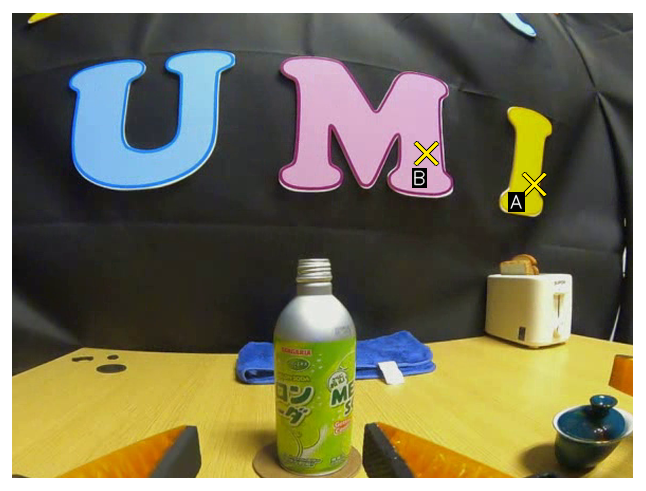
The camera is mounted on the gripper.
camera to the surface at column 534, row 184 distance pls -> 79.3 centimetres.
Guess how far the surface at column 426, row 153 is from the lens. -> 70.9 centimetres.
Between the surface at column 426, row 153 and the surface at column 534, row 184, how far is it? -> 36.1 centimetres.
